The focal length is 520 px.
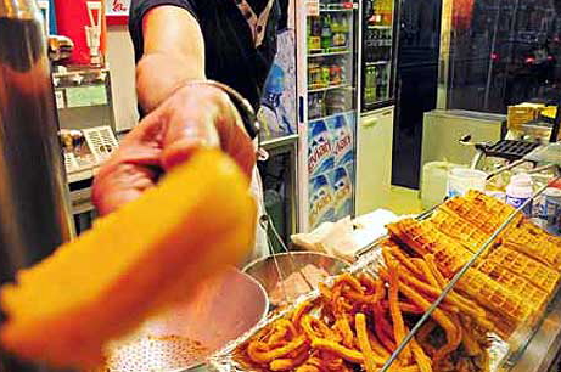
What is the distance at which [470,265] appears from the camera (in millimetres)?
1130

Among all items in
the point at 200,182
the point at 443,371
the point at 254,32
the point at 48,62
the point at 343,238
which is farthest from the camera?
the point at 343,238

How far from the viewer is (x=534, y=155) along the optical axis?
2.05m

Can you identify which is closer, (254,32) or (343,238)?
(254,32)

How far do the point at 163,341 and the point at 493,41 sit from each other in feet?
17.9

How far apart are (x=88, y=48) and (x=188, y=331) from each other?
2027 millimetres

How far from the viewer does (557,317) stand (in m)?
1.43

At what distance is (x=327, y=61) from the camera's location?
171 inches

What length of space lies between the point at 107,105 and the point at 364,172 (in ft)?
8.51

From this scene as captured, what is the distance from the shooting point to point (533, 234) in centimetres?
150

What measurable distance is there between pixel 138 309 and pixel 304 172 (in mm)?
3683

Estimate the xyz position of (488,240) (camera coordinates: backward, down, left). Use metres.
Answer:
(-1.26, 0.13, -0.51)

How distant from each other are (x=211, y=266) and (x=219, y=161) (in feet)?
0.22

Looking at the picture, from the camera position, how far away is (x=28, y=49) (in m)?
0.44

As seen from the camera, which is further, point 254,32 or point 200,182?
point 254,32

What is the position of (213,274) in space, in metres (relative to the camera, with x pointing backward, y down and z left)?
(-0.33, 0.05, 0.04)

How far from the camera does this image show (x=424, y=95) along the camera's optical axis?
6.63 m

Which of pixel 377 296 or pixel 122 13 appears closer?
pixel 377 296

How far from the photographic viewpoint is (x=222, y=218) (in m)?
0.32

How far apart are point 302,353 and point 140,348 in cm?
30

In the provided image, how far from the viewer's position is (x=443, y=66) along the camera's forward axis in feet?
18.4

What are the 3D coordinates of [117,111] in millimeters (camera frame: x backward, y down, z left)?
(-3199, -448, 972)

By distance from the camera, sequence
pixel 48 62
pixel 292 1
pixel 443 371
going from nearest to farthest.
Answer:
pixel 48 62 < pixel 443 371 < pixel 292 1
